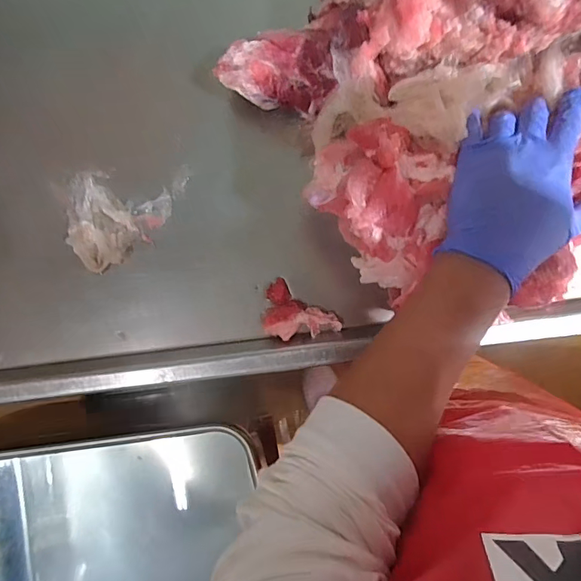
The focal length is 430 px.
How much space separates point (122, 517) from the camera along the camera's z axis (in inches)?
44.63

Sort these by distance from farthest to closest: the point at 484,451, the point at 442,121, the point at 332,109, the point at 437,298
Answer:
the point at 332,109
the point at 442,121
the point at 437,298
the point at 484,451

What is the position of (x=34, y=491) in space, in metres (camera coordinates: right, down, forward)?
(-0.634, 0.498, 1.071)

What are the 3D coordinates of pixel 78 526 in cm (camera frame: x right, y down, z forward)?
(-52.3, 58.4, 106.9)

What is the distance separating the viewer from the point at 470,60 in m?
0.410

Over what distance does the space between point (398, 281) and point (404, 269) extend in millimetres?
20

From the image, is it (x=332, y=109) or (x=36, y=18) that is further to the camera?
(x=36, y=18)

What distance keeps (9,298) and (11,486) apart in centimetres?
48.1

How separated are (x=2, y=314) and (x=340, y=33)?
86.7 centimetres

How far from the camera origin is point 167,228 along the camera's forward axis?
0.544 metres

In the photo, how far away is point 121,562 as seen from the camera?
1147 millimetres

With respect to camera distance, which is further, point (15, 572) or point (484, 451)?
point (15, 572)

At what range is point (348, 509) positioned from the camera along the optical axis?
0.255 m

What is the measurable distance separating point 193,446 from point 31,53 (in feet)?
5.274

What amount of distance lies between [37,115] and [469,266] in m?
0.531

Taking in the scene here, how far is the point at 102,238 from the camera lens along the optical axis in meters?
0.528

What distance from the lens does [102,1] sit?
54.9 centimetres

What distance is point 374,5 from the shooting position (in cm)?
40.7

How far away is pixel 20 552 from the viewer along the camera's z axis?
101.0cm

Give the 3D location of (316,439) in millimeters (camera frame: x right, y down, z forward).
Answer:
(17, 100, 290)

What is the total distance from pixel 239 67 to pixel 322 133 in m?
0.125

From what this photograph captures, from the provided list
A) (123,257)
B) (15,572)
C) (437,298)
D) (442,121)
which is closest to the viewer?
(437,298)

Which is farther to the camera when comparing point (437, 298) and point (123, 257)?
point (123, 257)
